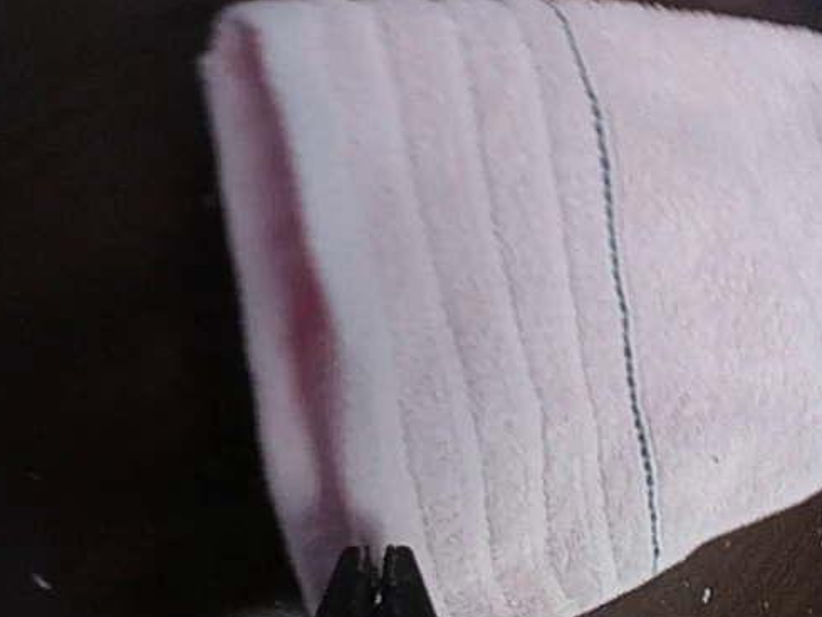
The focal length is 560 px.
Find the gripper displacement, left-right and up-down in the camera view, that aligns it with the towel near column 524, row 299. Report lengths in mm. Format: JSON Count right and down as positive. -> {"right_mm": 33, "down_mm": -33}
